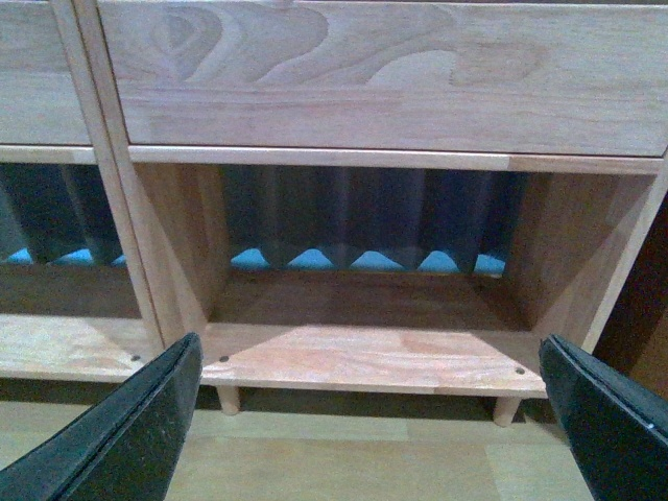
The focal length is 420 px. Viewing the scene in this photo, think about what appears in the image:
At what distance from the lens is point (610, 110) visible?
0.36 meters

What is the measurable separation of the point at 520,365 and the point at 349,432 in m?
0.30

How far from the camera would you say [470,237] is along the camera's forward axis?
31.44 inches

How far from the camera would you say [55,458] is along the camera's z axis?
0.06 metres

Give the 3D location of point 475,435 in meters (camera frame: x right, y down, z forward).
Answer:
(0.239, 0.306, 0.700)

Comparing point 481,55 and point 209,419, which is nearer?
point 481,55

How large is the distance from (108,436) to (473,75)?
37.1cm

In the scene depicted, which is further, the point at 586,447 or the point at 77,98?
the point at 77,98

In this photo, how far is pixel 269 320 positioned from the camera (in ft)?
2.36

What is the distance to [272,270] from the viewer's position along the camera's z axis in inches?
34.08

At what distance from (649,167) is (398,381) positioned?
0.40 m

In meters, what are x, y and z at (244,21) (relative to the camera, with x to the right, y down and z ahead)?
(-0.073, -0.191, 0.336)

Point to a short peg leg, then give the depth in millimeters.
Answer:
(505,409), 684 millimeters

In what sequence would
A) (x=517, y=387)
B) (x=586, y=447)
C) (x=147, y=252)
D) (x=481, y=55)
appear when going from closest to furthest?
(x=586, y=447)
(x=481, y=55)
(x=147, y=252)
(x=517, y=387)

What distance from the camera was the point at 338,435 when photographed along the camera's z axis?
70.0 centimetres

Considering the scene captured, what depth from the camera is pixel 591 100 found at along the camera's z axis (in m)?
0.36

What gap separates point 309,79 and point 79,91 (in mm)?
211

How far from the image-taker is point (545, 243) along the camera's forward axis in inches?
24.71
